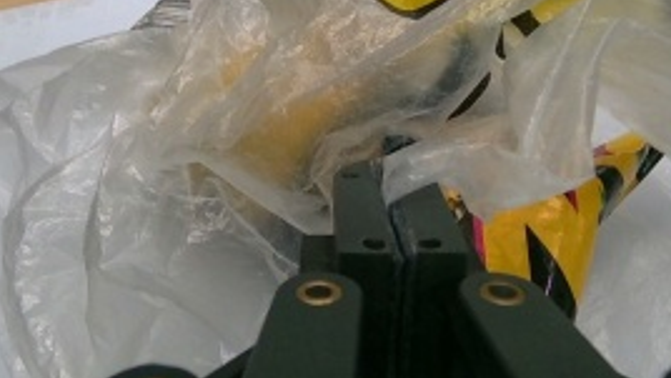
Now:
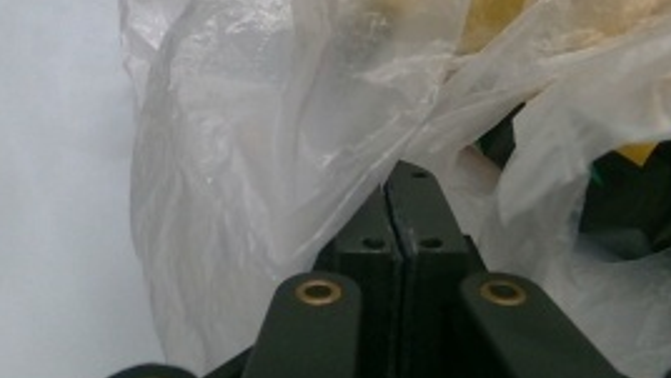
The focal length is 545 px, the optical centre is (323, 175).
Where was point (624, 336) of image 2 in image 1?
hidden
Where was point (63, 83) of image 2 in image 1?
out of view
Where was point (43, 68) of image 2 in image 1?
out of view
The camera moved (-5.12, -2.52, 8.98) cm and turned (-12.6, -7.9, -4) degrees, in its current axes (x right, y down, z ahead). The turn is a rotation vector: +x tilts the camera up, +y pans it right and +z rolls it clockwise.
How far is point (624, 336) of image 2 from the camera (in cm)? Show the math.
Match in image 1: hidden, so can't triangulate
Depth ≈ 11.8 cm
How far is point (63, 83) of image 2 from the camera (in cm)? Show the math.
Match in image 1: out of view, so can't triangulate
Depth ≈ 18.5 cm
